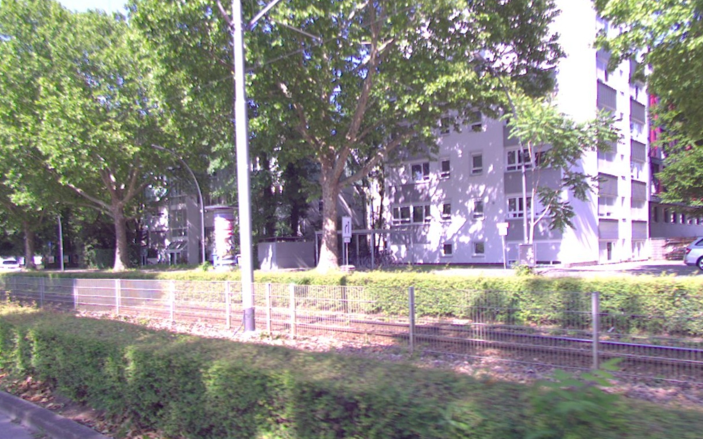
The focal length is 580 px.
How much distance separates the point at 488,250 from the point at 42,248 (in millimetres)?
58476

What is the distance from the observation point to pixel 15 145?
44328mm

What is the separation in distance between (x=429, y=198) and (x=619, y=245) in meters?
13.4

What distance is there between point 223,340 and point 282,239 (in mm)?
34698

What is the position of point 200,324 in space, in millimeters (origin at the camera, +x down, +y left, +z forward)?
(2287, 3366, 13065)

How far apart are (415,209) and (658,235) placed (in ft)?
69.4

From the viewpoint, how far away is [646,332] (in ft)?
28.2

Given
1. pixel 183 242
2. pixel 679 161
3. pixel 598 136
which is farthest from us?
pixel 183 242

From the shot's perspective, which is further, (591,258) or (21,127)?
(21,127)

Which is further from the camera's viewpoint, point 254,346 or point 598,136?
point 598,136

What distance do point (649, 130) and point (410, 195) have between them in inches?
697

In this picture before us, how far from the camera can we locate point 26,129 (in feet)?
139

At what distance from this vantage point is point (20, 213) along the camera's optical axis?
2420 inches

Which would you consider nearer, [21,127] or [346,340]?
[346,340]

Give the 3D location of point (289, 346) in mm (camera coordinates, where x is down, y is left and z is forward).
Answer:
(2007, 1006, 9393)

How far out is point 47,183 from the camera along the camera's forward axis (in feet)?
167

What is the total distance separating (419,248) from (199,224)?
1122 inches

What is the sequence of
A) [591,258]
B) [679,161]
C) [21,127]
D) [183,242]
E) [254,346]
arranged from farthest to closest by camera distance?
[183,242]
[21,127]
[679,161]
[591,258]
[254,346]

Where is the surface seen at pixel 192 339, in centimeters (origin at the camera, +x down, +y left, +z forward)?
(212, 285, 1050)

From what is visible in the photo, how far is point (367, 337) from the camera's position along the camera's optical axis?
9.43m

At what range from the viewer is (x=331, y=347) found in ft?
29.7

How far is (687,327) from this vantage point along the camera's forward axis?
318 inches

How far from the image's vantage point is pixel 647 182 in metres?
43.5
